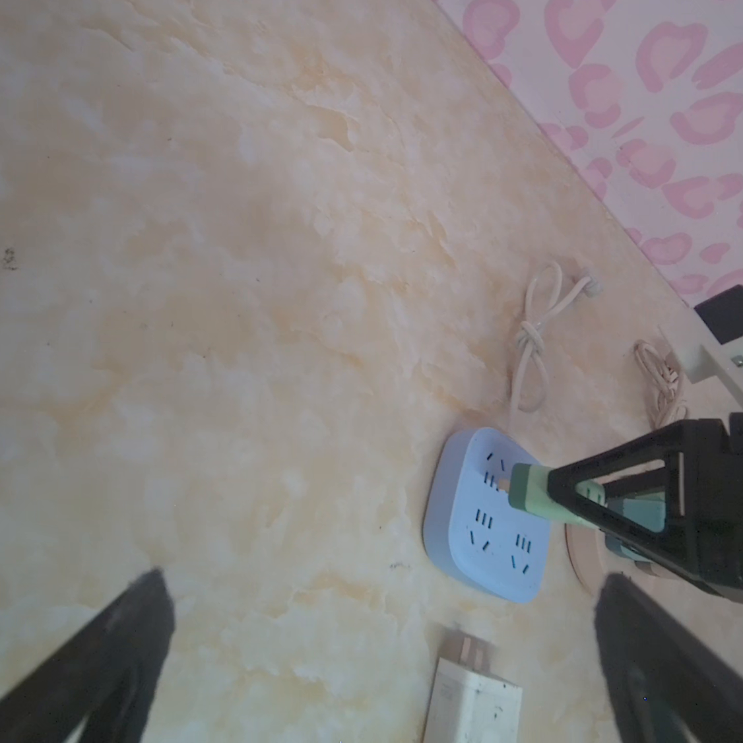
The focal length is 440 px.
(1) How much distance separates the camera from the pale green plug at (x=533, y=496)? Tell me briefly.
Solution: Depth: 27.3 centimeters.
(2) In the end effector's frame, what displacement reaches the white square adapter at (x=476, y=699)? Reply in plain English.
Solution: 6.0 centimeters to the right, 20.8 centimeters down and 8.7 centimeters forward from the fingertips.
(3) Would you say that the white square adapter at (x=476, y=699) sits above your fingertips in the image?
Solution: No.
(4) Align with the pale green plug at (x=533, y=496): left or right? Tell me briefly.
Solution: It's right for the pale green plug at (x=533, y=496).
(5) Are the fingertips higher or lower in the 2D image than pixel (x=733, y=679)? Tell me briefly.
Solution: The fingertips are higher in the 2D image.
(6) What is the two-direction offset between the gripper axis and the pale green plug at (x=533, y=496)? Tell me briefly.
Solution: Go 9.8 centimeters to the right and 11.2 centimeters down.
